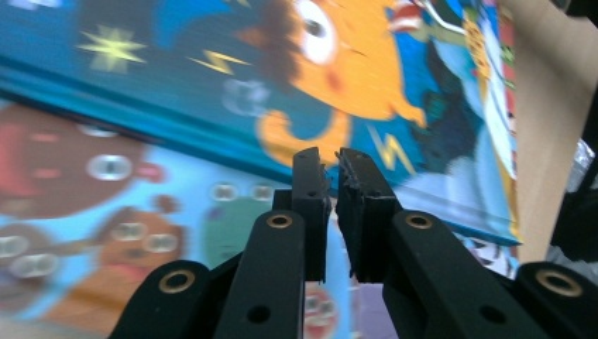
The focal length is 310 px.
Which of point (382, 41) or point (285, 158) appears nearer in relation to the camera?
point (285, 158)

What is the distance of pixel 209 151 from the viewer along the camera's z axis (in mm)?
110

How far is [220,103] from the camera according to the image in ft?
0.37

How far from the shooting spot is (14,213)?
0.09 meters

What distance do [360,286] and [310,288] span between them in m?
0.02

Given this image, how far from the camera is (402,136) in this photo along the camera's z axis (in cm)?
14.6

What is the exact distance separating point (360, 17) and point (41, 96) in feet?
0.45

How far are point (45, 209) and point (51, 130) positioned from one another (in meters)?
0.03

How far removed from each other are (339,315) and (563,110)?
0.27 meters

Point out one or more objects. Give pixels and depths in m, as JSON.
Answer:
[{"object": "blue book", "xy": [212, 69], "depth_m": 0.116}]

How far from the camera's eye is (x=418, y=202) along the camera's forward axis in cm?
13.8

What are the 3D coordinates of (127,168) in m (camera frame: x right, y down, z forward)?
(-0.058, 0.000, 0.103)

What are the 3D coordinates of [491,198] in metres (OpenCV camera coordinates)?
(0.102, 0.015, 0.162)

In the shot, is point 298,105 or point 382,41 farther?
point 382,41

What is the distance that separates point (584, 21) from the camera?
31.8 cm

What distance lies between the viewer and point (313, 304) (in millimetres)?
111

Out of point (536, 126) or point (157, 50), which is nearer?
point (157, 50)

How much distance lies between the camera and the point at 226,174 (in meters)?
0.11
